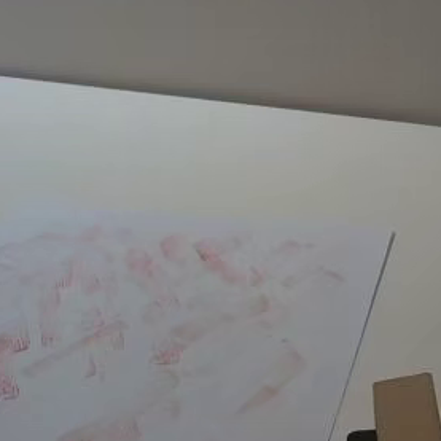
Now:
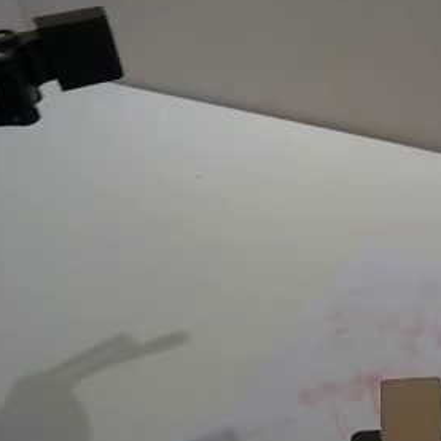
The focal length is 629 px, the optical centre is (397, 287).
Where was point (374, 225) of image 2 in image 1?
[44, 176]
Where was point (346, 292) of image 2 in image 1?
out of view
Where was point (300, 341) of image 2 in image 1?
out of view
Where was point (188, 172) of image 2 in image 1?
out of view
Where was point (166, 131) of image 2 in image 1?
out of view
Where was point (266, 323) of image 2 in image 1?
out of view
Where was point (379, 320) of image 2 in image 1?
[23, 277]
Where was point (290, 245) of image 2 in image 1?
out of view
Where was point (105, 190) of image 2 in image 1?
out of view
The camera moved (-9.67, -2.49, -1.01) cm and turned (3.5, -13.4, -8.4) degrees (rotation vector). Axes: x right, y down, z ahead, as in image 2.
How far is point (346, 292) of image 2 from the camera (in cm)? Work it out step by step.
Match in image 1: out of view, so can't triangulate
Depth: about 37.2 cm
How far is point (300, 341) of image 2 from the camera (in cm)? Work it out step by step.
Match in image 1: out of view, so can't triangulate
Depth: about 33.5 cm
